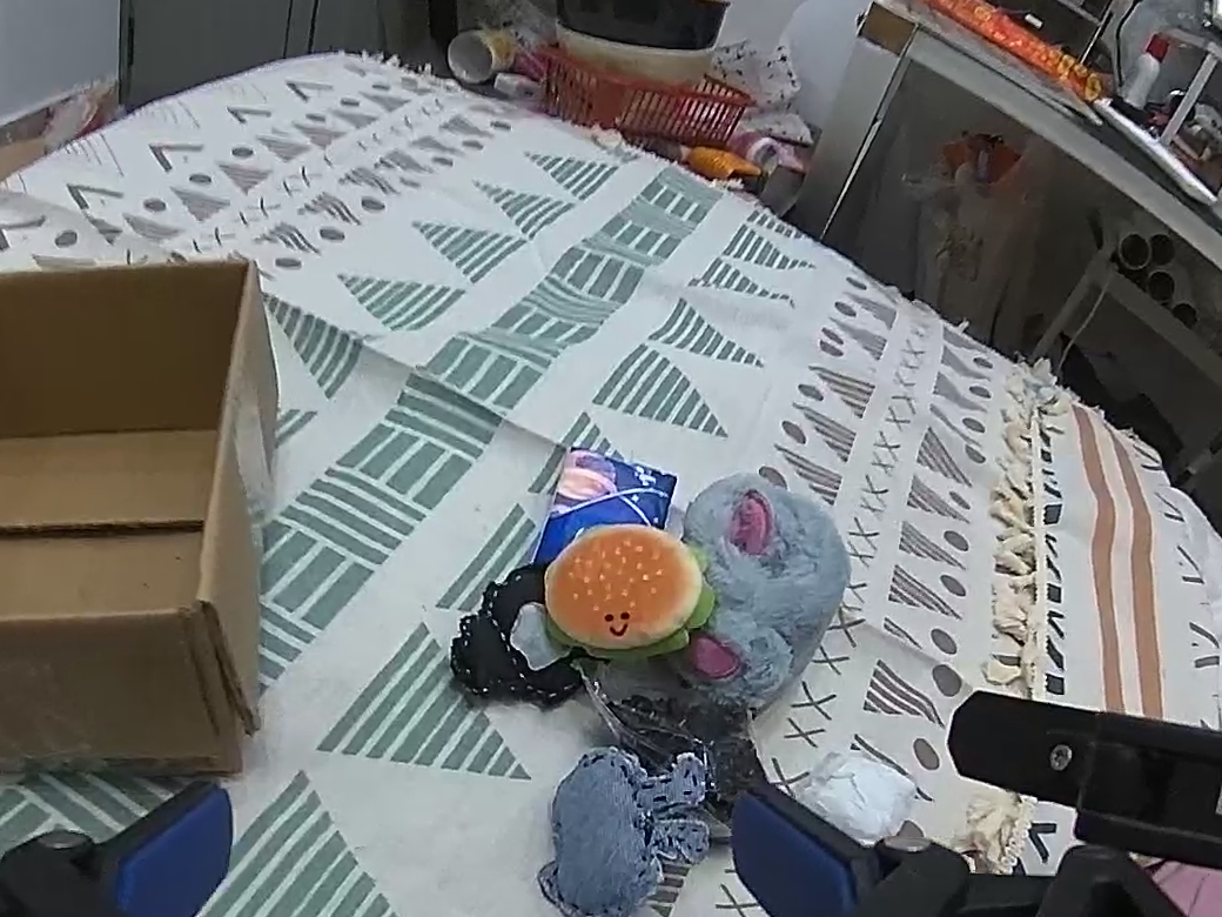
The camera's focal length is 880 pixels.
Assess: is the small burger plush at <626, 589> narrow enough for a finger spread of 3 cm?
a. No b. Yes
a.
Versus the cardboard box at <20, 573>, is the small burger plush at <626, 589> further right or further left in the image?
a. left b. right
b.
